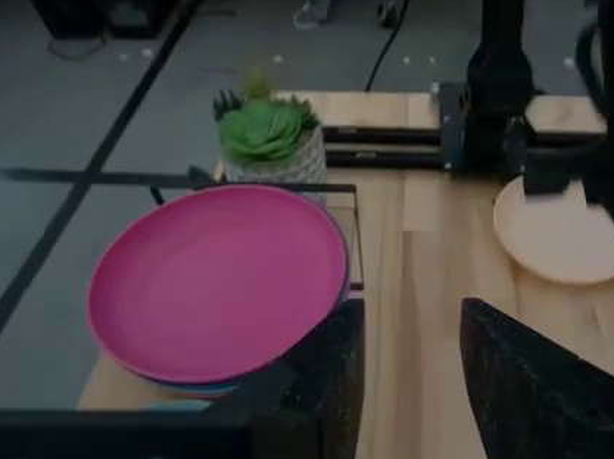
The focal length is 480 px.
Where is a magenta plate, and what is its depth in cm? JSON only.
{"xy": [221, 280], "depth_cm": 38.4}
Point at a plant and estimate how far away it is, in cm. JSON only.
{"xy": [264, 127], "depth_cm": 53.4}
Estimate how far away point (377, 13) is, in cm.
255.3
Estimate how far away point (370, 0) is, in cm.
266.1
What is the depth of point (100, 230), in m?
1.692
